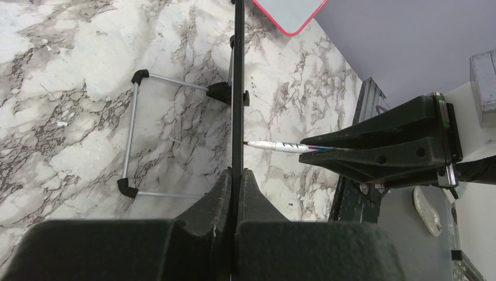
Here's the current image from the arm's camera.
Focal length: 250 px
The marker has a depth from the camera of 10.3 inches.
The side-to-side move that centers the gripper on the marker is 1.6 inches to the right.
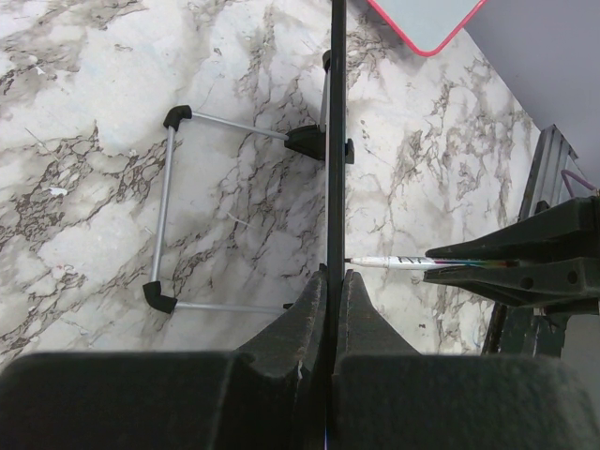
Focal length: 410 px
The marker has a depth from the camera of 12.2 inches.
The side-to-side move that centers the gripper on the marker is 1.7 inches to the right.
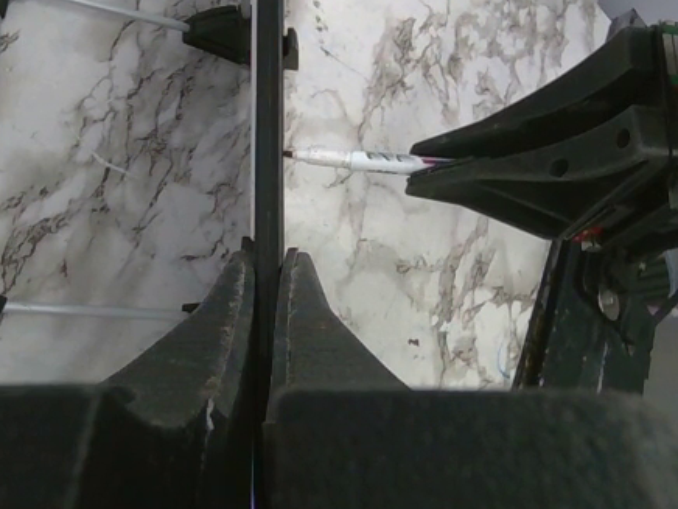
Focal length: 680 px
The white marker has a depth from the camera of 13.1 inches.
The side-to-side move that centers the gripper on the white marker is 2.5 inches to the right.
